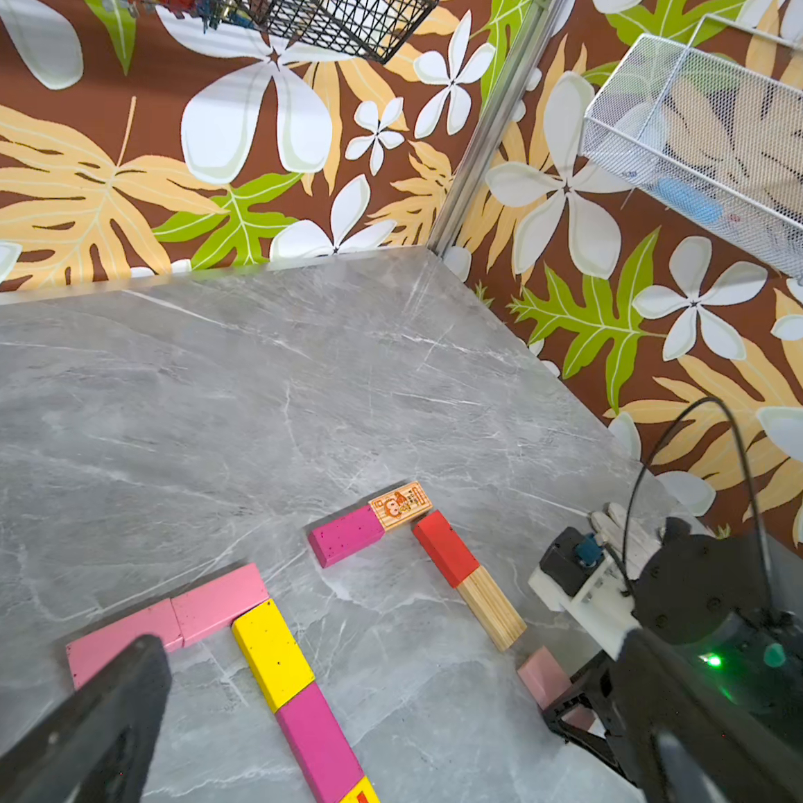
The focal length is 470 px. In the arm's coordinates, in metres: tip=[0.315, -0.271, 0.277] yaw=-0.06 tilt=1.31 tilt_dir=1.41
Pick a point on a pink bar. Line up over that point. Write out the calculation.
Pink bar: pixel (188, 616)
Going straight down, the gripper lands: below the picture
Error right in the picture ≈ -0.050 m
Error up in the picture ≈ 0.099 m
Picture right, in the arm's axes = (cos(yaw), sin(yaw)) = (cos(-0.06), sin(-0.06)) = (0.998, -0.060)
Picture up, in the arm's axes = (-sin(yaw), cos(yaw)) = (0.060, 0.998)
Move = error right × picture right + error up × picture up = -0.050 × (0.998, -0.060) + 0.099 × (0.060, 0.998) = (-0.044, 0.102) m
Target = tip + move = (0.315, -0.271) + (-0.044, 0.102) = (0.271, -0.169) m
Distance to move = √((-0.044)² + 0.102²) = 0.111 m
Lined up before moving (within 0.02 m)? 0.111 ≥ 0.02, so no
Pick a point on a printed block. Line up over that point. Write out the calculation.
Printed block: pixel (400, 505)
Going straight down, the gripper lands: below the picture
Error right in the picture ≈ 0.103 m
Error up in the picture ≈ 0.218 m
Picture right, in the arm's axes = (cos(yaw), sin(yaw)) = (cos(-0.06), sin(-0.06)) = (0.998, -0.060)
Picture up, in the arm's axes = (-sin(yaw), cos(yaw)) = (0.060, 0.998)
Move = error right × picture right + error up × picture up = 0.103 × (0.998, -0.060) + 0.218 × (0.060, 0.998) = (0.116, 0.211) m
Target = tip + move = (0.315, -0.271) + (0.116, 0.211) = (0.431, -0.060) m
Distance to move = √(0.116² + 0.211²) = 0.241 m
Lined up before moving (within 0.02 m)? 0.241 ≥ 0.02, so no
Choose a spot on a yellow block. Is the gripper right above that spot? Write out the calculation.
Yellow block: pixel (272, 652)
Going straight down, the gripper lands: below the picture
Error right in the picture ≈ 0.009 m
Error up in the picture ≈ 0.086 m
Picture right, in the arm's axes = (cos(yaw), sin(yaw)) = (cos(-0.06), sin(-0.06)) = (0.998, -0.060)
Picture up, in the arm's axes = (-sin(yaw), cos(yaw)) = (0.060, 0.998)
Move = error right × picture right + error up × picture up = 0.009 × (0.998, -0.060) + 0.086 × (0.060, 0.998) = (0.014, 0.085) m
Target = tip + move = (0.315, -0.271) + (0.014, 0.085) = (0.329, -0.186) m
Distance to move = √(0.014² + 0.085²) = 0.086 m
Lined up (within 0.02 m)? 0.086 ≥ 0.02, so no
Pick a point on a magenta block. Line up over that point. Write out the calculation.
Magenta block: pixel (347, 535)
Going straight down, the gripper lands: below the picture
Error right in the picture ≈ 0.055 m
Error up in the picture ≈ 0.177 m
Picture right, in the arm's axes = (cos(yaw), sin(yaw)) = (cos(-0.06), sin(-0.06)) = (0.998, -0.060)
Picture up, in the arm's axes = (-sin(yaw), cos(yaw)) = (0.060, 0.998)
Move = error right × picture right + error up × picture up = 0.055 × (0.998, -0.060) + 0.177 × (0.060, 0.998) = (0.066, 0.173) m
Target = tip + move = (0.315, -0.271) + (0.066, 0.173) = (0.381, -0.098) m
Distance to move = √(0.066² + 0.173²) = 0.185 m
Lined up before moving (within 0.02 m)? 0.185 ≥ 0.02, so no
